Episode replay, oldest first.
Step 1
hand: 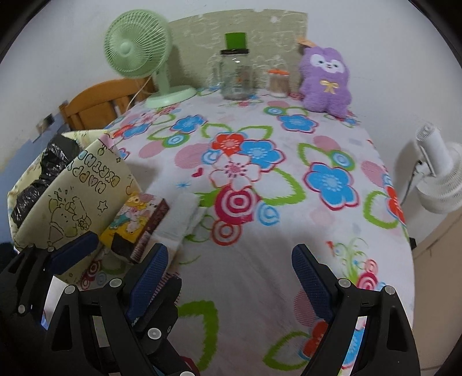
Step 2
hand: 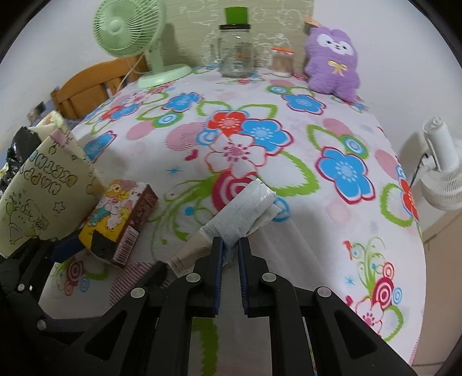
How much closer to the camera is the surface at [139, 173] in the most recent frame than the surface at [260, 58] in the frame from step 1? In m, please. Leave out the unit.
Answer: 0.231
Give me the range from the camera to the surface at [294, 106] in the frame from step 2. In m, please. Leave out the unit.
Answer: 0.256
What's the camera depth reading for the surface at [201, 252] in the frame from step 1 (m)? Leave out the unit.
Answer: 0.159
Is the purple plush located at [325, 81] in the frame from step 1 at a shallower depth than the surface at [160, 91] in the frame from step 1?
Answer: yes
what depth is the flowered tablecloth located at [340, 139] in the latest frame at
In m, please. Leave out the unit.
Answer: 0.205
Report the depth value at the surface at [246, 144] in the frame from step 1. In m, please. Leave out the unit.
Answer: 0.266
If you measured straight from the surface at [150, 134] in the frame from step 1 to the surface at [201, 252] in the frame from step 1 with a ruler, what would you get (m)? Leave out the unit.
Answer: 0.283
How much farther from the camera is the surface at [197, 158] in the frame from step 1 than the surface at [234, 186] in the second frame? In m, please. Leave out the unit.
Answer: 0.088
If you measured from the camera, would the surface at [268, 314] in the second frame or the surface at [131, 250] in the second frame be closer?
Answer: surface at [268, 314] in the second frame
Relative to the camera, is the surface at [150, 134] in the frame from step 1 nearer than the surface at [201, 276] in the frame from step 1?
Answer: no
